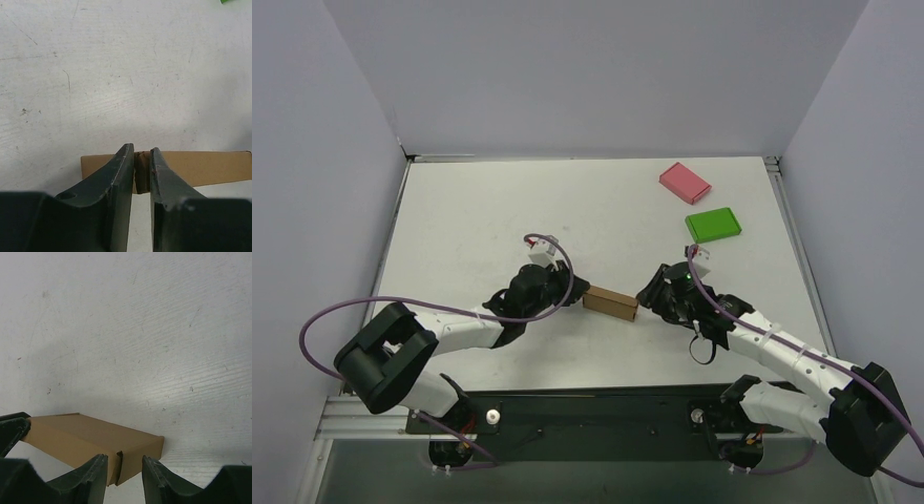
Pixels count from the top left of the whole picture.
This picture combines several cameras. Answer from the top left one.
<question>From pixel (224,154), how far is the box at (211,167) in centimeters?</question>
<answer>around 2.0cm</answer>
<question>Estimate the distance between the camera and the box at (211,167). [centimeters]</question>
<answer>around 17.9cm</answer>
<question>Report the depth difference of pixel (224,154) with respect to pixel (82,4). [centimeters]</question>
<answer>around -4.6cm</answer>
